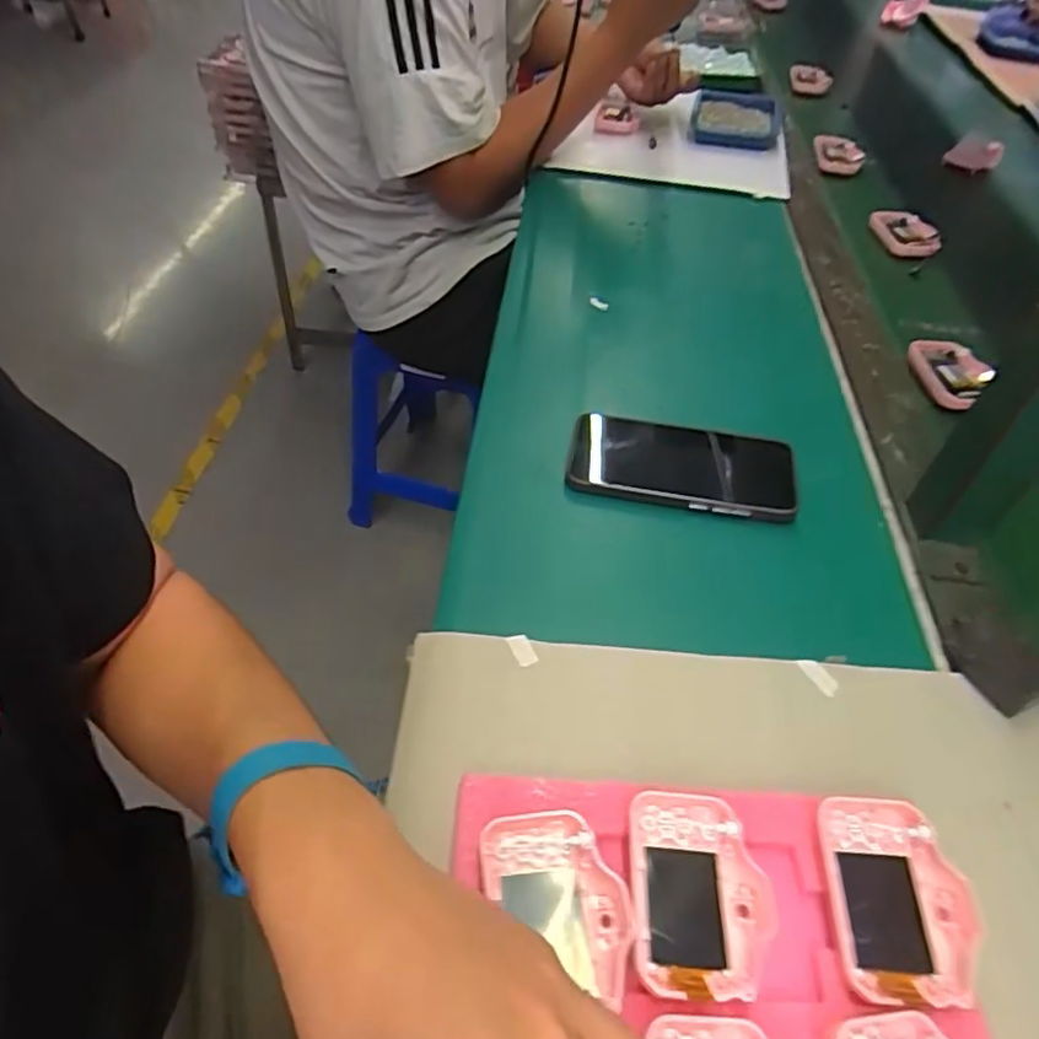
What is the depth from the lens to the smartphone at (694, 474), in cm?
53.5
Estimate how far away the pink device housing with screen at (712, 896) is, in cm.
32.8
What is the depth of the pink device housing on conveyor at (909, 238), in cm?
82.6
